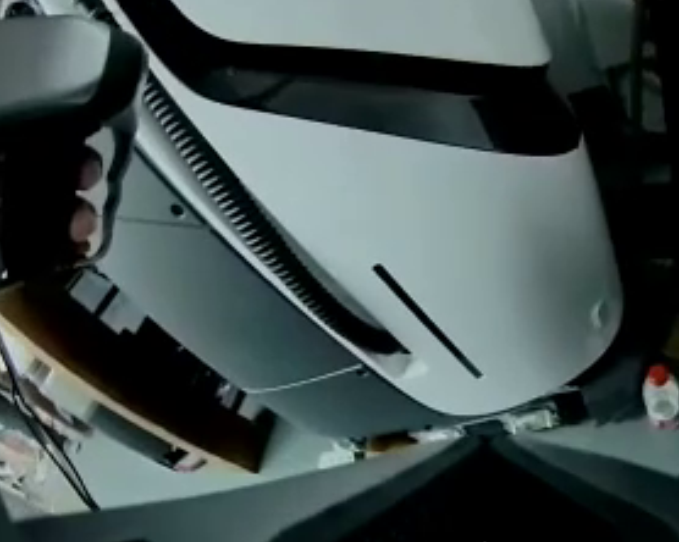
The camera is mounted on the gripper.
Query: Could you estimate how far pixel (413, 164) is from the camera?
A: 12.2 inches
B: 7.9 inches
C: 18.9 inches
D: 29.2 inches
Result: A
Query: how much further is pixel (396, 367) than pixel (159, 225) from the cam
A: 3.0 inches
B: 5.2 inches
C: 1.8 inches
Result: A
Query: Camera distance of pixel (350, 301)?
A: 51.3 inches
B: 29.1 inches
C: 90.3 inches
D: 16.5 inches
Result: D
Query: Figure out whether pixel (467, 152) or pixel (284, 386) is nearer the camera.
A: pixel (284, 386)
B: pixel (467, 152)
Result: B
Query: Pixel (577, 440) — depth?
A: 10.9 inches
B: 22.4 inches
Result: B
